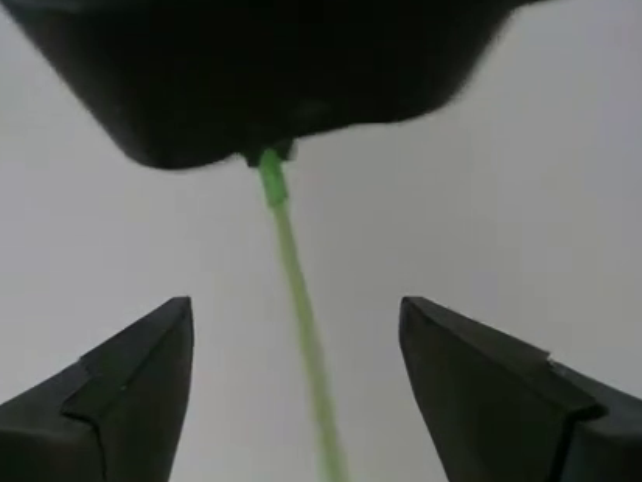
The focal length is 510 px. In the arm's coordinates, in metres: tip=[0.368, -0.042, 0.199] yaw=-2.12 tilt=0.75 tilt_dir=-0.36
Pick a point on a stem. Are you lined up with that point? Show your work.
Stem: pixel (307, 356)
Where the gripper would land, going straight down: (331, 392)
Gap right in the image ≈ -0.013 m
Gap up in the image ≈ 0.020 m
Image right, in the arm's axes = (cos(yaw), sin(yaw)) = (cos(-2.12), sin(-2.12)) = (-0.522, -0.853)
Image up, in the arm's axes = (-sin(yaw), cos(yaw)) = (0.853, -0.522)
Move = gap right × image right + gap up × image up = -0.013 × (-0.522, -0.853) + 0.020 × (0.853, -0.522) = (0.024, 0.001) m
Goal = tip + move = (0.368, -0.042) + (0.024, 0.001) = (0.392, -0.041) m
Distance to move = √(0.024² + 0.001²) = 0.024 m
Lined up (within 0.02 m)? 0.024 ≥ 0.02, so no
